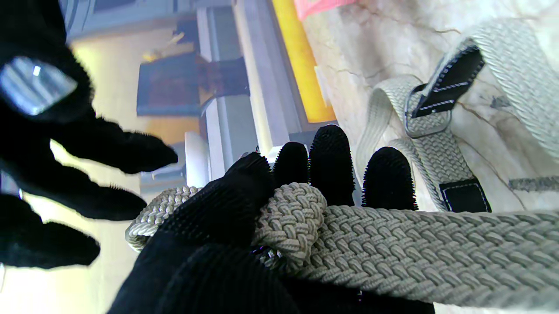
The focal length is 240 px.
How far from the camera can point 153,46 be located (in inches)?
23.70

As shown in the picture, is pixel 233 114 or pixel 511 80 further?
pixel 233 114

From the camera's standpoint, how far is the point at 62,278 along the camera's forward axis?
1.250ft

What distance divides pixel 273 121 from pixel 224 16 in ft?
1.182

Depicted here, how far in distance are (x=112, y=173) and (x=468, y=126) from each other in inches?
21.24

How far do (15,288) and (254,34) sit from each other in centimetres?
69.6

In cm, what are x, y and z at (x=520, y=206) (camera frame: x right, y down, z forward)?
(16.5, 2.8, 15.7)

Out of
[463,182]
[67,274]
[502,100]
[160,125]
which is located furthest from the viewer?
[160,125]

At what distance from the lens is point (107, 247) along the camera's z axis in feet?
1.320

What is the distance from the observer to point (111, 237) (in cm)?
40.9

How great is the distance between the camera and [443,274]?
64 mm

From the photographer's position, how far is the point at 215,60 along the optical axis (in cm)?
58.1

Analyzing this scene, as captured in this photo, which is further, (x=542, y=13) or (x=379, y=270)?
(x=542, y=13)

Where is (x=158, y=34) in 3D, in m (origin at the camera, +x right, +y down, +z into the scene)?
(-0.300, -0.341, 0.620)

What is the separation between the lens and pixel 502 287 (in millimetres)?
59

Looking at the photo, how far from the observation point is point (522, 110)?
0.114m

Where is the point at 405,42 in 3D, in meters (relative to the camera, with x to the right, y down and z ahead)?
(0.133, -0.123, 0.238)

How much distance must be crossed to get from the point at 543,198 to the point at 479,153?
1.95 inches

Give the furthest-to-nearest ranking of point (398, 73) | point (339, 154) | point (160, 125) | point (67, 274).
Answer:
1. point (160, 125)
2. point (67, 274)
3. point (398, 73)
4. point (339, 154)

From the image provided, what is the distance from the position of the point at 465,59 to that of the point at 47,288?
1.951 ft

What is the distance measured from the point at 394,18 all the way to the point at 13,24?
11.46 inches

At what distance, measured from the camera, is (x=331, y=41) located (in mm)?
452

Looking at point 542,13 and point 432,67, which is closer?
point 542,13
